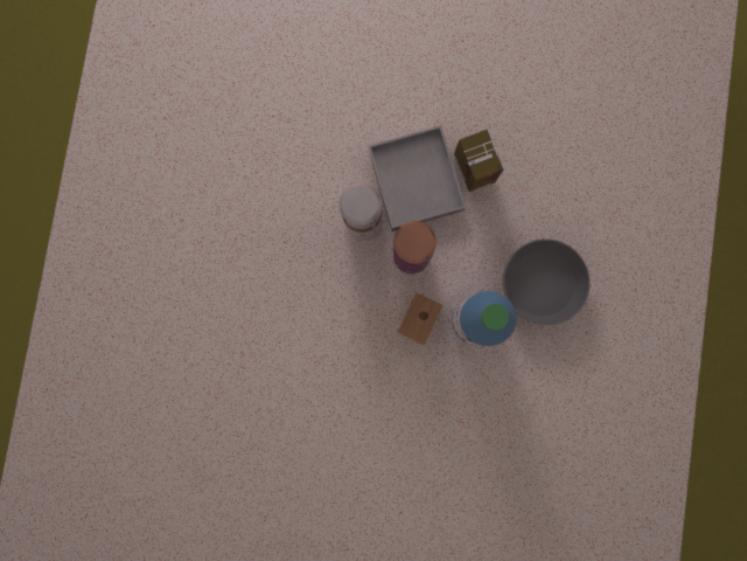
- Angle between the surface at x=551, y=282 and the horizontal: 0 deg
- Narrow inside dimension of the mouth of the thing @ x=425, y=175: 0.10 m
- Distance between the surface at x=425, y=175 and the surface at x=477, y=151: 0.10 m
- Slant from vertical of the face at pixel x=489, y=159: 90 deg
